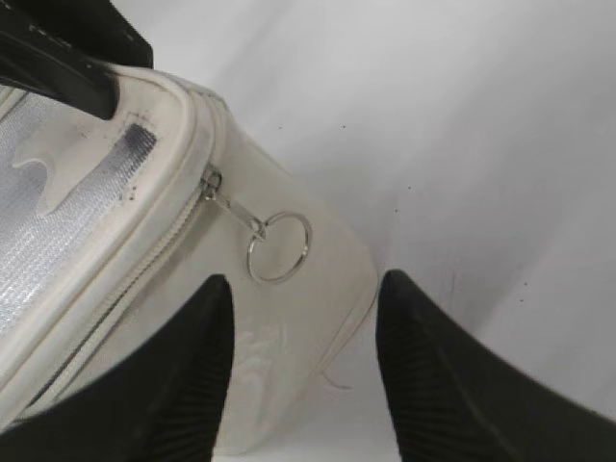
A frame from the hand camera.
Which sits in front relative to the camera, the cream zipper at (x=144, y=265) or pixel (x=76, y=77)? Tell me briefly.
The cream zipper at (x=144, y=265) is the nearer one.
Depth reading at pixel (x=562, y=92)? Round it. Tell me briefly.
Pixel (x=562, y=92) sits about 10 in away.
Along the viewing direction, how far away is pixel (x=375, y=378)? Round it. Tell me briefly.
Estimated at 10 in.
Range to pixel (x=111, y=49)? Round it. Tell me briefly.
The camera is 8 in from pixel (x=111, y=49).
